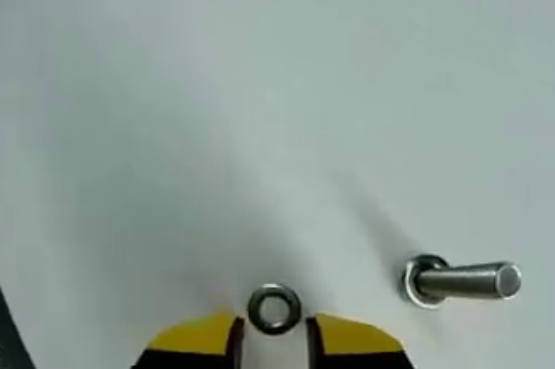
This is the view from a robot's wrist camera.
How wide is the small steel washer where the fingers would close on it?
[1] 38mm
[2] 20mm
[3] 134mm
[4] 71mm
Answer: 2
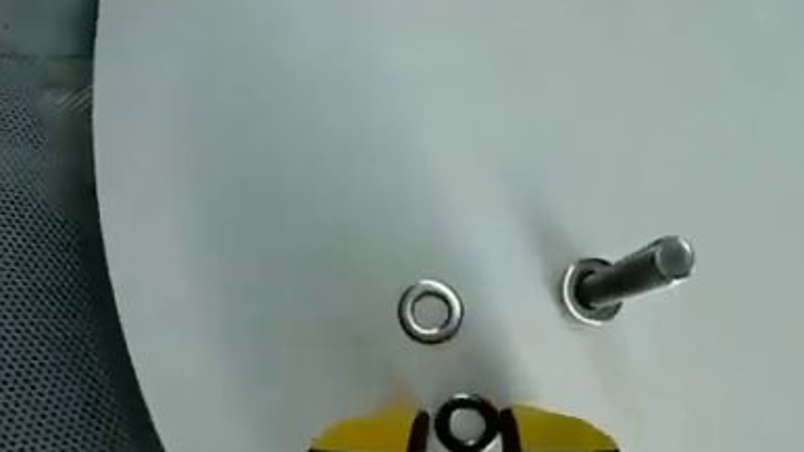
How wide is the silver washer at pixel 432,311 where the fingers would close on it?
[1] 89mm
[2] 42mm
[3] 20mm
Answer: 3
